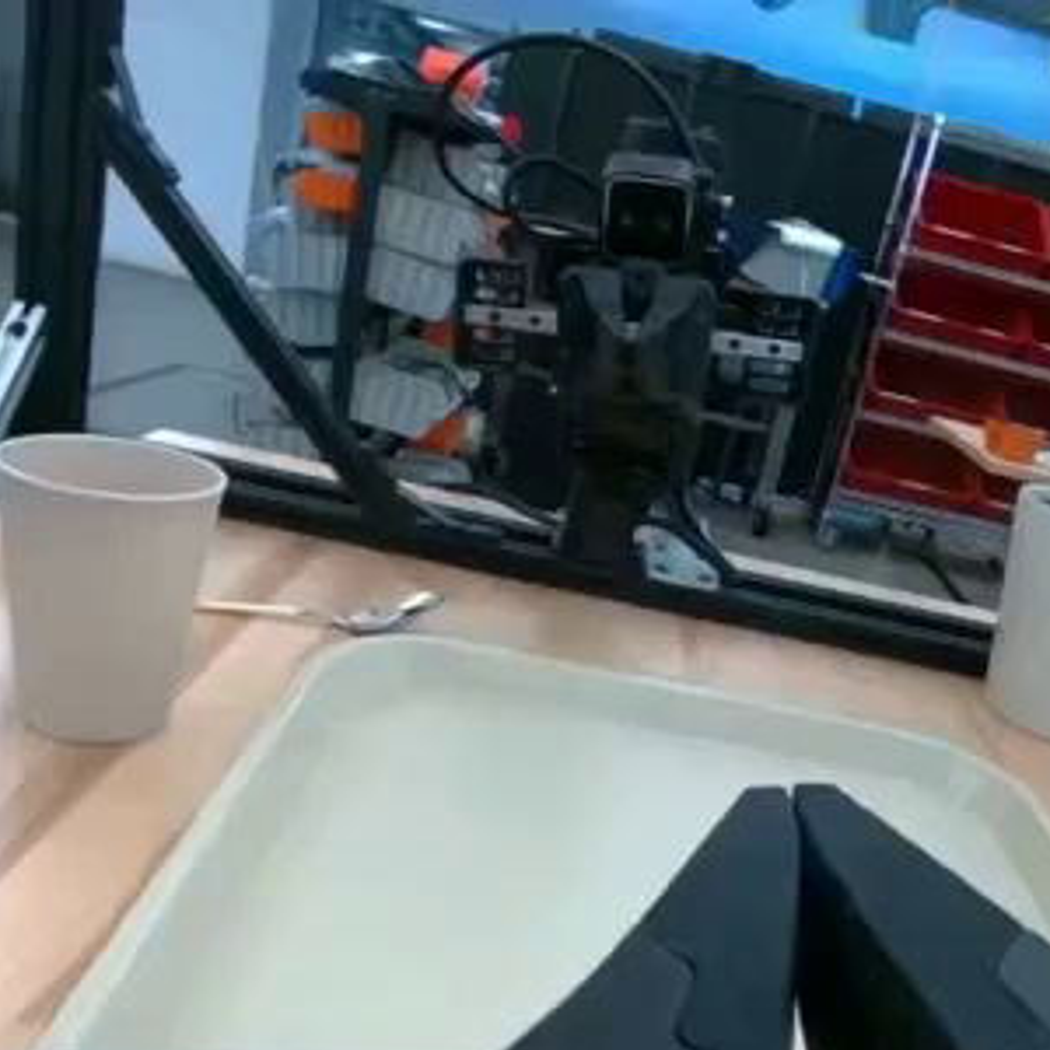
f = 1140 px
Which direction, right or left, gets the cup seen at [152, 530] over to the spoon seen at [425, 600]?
Right.

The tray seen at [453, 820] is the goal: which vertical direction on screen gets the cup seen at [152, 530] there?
Down.

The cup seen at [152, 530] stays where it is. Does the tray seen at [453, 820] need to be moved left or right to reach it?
Left.

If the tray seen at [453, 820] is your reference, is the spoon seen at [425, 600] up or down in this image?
Up.

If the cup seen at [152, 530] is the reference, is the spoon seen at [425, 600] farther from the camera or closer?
Farther.

